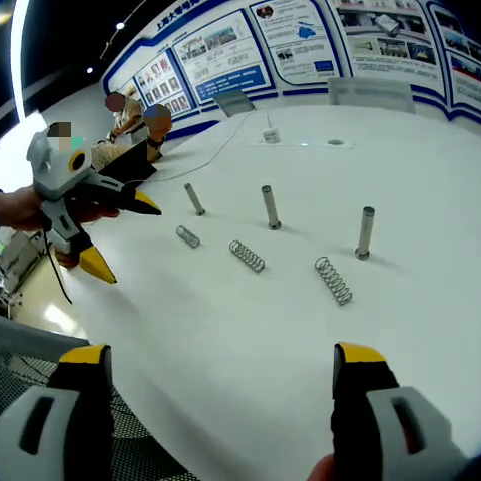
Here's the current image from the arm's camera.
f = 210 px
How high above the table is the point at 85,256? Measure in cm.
9.7
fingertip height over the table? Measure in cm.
5.1
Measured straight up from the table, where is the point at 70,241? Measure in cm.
11.7
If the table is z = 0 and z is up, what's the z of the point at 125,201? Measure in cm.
9.4
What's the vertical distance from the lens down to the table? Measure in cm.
17.6
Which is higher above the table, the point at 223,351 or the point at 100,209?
point at 100,209
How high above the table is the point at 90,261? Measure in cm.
9.0
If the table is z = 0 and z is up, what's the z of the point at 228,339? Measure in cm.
0.0
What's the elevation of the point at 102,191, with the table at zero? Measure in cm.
12.5
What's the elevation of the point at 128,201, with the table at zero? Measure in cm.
9.2
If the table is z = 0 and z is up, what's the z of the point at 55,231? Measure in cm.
13.5
